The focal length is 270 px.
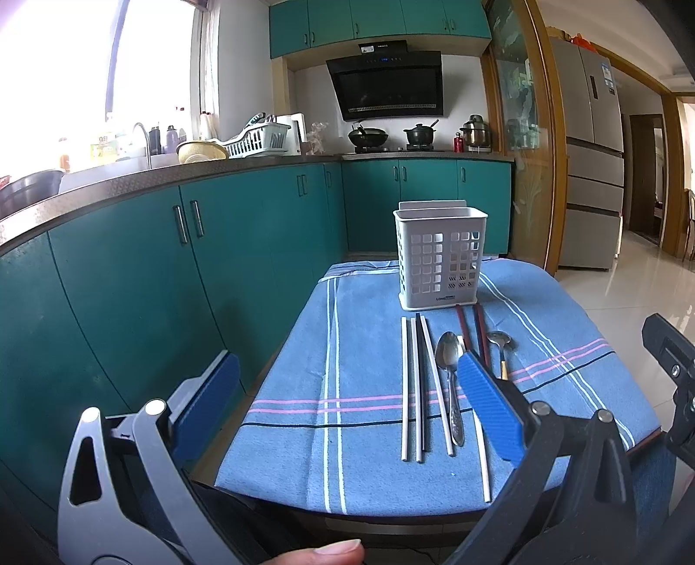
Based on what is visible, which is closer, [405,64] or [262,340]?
[262,340]

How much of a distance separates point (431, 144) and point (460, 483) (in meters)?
2.187

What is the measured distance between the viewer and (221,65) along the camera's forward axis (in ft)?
3.780

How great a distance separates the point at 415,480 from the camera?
17.9 centimetres

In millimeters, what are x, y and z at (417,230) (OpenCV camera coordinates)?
(103, -68, 381)

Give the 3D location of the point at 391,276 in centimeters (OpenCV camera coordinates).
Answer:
(9.2, -0.2, 55.7)

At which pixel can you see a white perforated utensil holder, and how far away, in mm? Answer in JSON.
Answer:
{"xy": [440, 256], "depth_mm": 399}

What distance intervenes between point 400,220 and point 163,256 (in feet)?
1.729

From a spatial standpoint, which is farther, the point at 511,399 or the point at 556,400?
the point at 556,400

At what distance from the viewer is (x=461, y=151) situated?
198.0cm

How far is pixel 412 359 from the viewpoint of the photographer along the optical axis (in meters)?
0.333

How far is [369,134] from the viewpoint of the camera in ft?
6.102

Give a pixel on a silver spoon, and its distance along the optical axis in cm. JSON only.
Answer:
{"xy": [449, 369], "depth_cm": 30.2}

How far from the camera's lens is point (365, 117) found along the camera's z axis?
204.4 cm

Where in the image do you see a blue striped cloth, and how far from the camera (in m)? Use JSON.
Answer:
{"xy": [361, 347], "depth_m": 0.367}

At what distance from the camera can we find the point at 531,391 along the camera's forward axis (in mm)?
241

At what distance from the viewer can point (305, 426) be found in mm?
247

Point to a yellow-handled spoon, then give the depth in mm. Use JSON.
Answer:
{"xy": [499, 343], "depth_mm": 319}

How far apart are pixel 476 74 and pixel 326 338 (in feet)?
8.559

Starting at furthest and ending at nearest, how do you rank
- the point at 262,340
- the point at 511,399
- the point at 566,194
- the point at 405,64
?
the point at 405,64, the point at 566,194, the point at 262,340, the point at 511,399

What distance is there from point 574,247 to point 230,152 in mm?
2346
